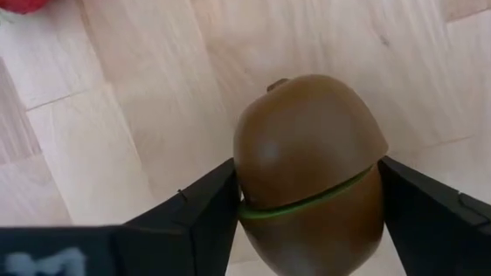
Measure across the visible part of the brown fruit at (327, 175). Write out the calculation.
True size ≈ 4.5 cm
Edges: (237, 175), (380, 175)
Size in the image = 380 − 237 = 143 px
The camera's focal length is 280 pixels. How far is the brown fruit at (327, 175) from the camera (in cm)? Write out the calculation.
Depth = focal length × true size ÷ size in the image = 280 × 4.5 ÷ 143 = 8.8 cm
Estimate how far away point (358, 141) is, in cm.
8.5
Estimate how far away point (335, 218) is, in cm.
8.0
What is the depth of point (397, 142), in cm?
11.8
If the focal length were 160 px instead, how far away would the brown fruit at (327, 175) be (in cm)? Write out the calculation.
Depth = focal length × true size ÷ size in the image = 160 × 4.5 ÷ 143 = 5.0 cm
